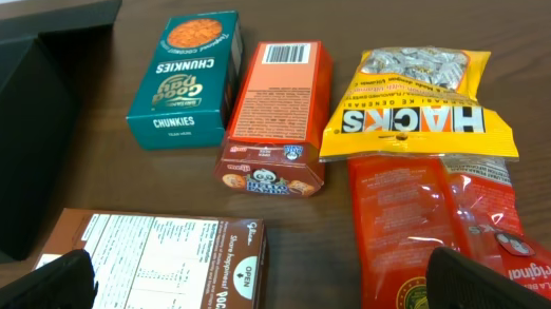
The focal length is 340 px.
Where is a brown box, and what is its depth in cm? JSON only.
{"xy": [268, 159], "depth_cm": 23.4}
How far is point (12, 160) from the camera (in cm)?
26.4
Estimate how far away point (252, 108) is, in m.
0.263
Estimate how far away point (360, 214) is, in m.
0.221
